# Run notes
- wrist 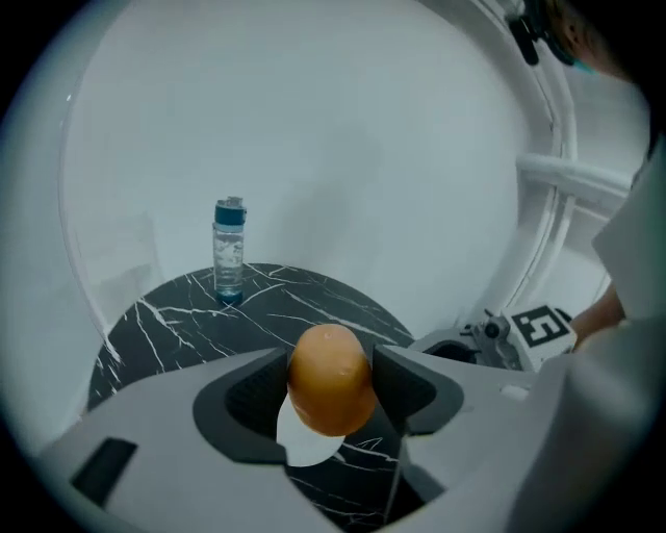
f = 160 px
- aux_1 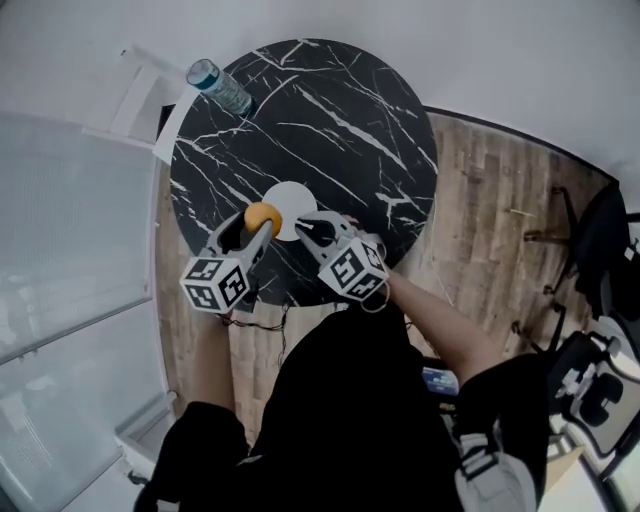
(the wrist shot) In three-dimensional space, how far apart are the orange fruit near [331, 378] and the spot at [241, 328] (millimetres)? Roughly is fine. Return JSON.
{"result_mm": 319}
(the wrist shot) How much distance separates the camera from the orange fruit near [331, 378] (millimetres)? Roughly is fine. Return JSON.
{"result_mm": 90}
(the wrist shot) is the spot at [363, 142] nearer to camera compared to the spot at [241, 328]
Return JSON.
{"result": false}
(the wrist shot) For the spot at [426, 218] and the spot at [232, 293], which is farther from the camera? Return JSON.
{"result": "spot at [426, 218]"}
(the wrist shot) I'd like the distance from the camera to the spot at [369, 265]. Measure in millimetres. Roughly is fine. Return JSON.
{"result_mm": 714}
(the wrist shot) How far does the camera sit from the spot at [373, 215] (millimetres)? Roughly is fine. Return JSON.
{"result_mm": 648}
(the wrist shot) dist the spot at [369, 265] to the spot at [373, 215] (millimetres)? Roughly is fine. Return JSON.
{"result_mm": 226}
